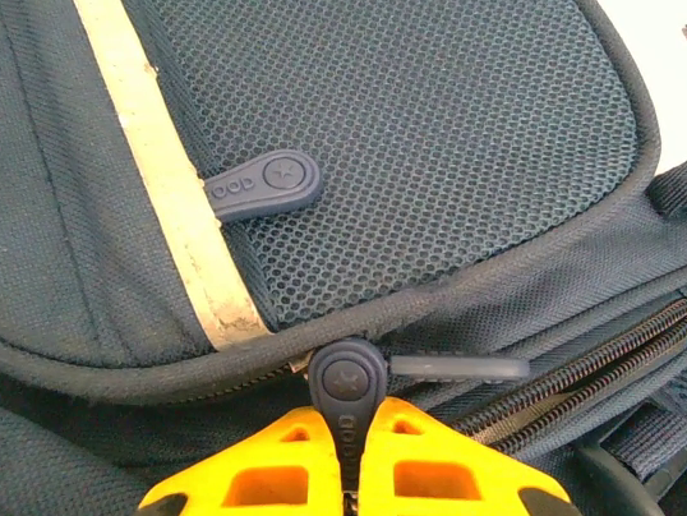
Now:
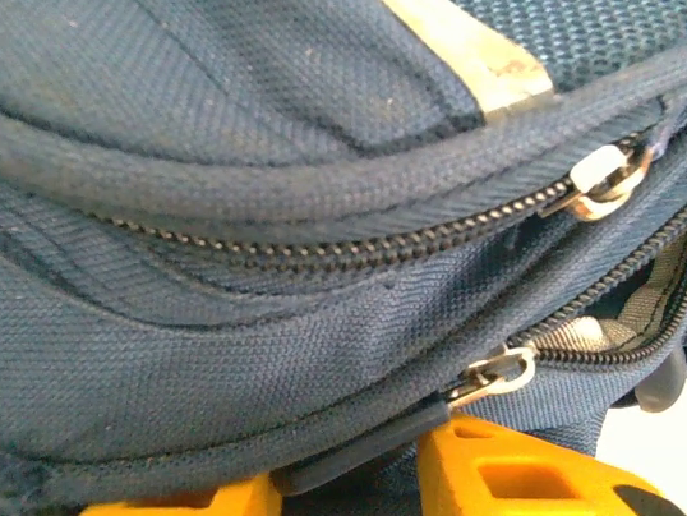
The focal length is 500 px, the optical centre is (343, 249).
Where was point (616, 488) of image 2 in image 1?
on the gripper
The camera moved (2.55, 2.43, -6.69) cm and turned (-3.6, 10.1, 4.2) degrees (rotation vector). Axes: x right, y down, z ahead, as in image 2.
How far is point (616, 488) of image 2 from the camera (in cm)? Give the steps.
In image 1: it moves with the camera, so can't triangulate
Depth by eye ≈ 6.2 cm
